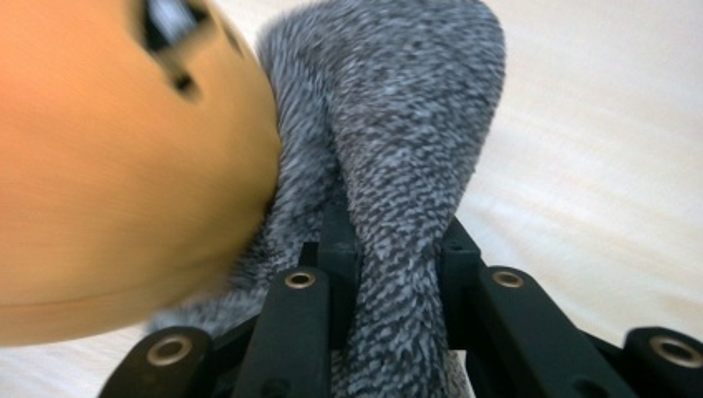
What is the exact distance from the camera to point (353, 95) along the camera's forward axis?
9.1 cm

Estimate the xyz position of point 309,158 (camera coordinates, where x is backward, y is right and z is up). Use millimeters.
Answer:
(-98, -11, 11)

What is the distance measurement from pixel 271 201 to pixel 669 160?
0.191 metres

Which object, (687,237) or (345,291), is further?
(687,237)

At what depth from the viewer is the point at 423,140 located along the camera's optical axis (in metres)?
0.083

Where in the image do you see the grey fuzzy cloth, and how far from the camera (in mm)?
(397, 125), 85 mm

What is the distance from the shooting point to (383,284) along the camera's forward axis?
2.92 inches

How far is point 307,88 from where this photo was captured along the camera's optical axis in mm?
102

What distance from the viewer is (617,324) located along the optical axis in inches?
5.64

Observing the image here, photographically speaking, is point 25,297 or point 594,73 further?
point 594,73

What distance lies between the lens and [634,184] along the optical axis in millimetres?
166

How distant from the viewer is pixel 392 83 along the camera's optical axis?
8.9cm

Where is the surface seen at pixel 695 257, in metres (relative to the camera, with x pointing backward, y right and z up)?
(-0.156, 0.150, -0.026)

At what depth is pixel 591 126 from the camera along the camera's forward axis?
176 millimetres

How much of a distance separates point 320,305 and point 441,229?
0.033 m

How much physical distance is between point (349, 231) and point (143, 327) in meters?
0.095

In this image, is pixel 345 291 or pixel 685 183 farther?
pixel 685 183

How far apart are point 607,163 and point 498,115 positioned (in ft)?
0.183
